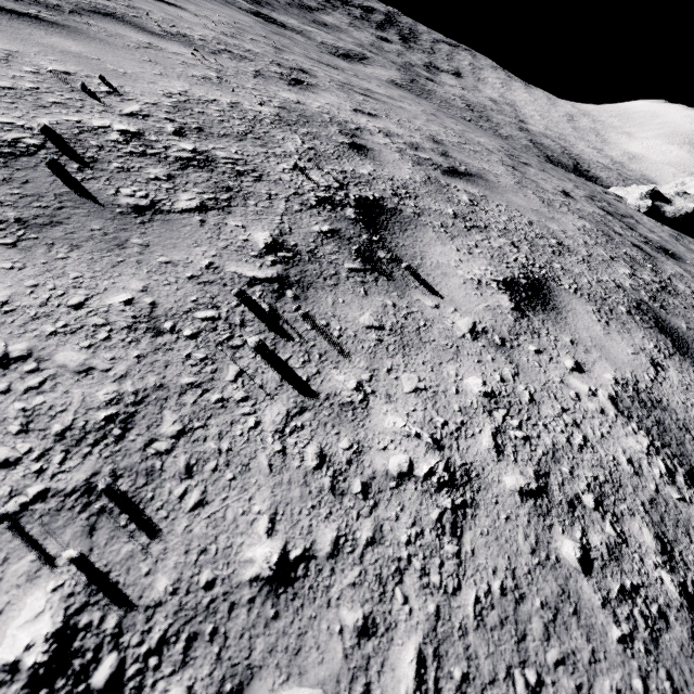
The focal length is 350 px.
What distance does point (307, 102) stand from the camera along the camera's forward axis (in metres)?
3.87

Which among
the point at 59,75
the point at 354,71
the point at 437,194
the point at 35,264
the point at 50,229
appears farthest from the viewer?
the point at 354,71

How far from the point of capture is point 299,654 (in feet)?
1.94

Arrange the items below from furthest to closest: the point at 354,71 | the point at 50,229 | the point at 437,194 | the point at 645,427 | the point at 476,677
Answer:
the point at 354,71
the point at 437,194
the point at 645,427
the point at 50,229
the point at 476,677

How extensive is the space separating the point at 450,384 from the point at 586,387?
72cm

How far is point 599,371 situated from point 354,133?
309 centimetres

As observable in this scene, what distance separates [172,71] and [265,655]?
3.77 m

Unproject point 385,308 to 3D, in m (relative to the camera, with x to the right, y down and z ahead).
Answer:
(0.16, -0.16, 1.43)

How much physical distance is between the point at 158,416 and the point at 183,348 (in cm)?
22

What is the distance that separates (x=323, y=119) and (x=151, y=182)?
8.45 ft

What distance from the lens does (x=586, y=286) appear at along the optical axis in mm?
2453

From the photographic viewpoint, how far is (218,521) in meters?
0.69

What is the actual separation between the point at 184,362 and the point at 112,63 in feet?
8.95

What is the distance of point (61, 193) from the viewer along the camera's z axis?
4.06ft

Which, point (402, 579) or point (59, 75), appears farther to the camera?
point (59, 75)

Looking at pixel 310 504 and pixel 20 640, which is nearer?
pixel 20 640

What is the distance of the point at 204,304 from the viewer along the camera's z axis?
3.62 feet

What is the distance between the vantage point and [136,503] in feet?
2.19

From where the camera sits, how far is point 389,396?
1086 mm

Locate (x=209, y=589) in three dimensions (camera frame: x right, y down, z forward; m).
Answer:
(-0.24, 0.43, 0.61)

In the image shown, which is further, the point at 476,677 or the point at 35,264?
the point at 35,264

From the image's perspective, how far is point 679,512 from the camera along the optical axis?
1.13m

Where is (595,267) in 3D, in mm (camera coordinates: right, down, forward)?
(2104, -674, 2934)
